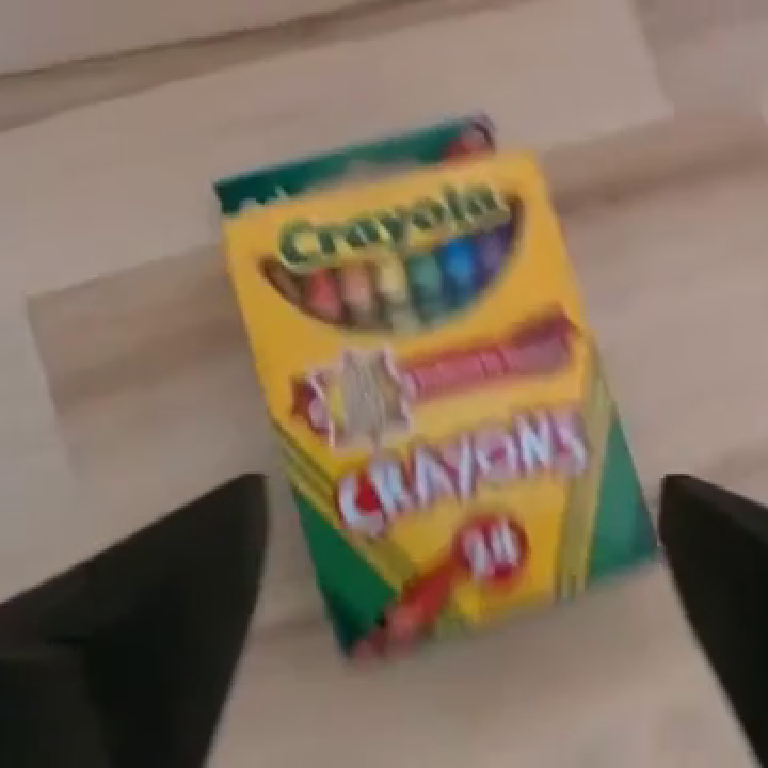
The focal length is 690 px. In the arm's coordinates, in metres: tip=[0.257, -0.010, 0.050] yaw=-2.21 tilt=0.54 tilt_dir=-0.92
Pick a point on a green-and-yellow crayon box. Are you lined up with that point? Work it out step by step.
Green-and-yellow crayon box: at (470, 493)
Where the gripper would land: (433, 509)
Gap right in the picture ~ 0.008 m
Gap up in the picture ~ 0.003 m
Picture right, in the arm's axes = (cos(yaw), sin(yaw)) = (cos(-2.21), sin(-2.21)) = (-0.597, -0.803)
Picture up, in the arm's axes = (-sin(yaw), cos(yaw)) = (0.803, -0.597)
Move = gap right * picture right + gap up * picture up = 0.008 * (-0.597, -0.803) + 0.003 * (0.803, -0.597) = (-0.002, -0.008) m
New position = tip + move = (0.257, -0.010) + (-0.002, -0.008) = (0.255, -0.018) m
Length of the move = sqrt((-0.002)**2 + (-0.008)**2) = 0.008 m
Lined up (within 0.02 m)? 0.008 < 0.02, so yes
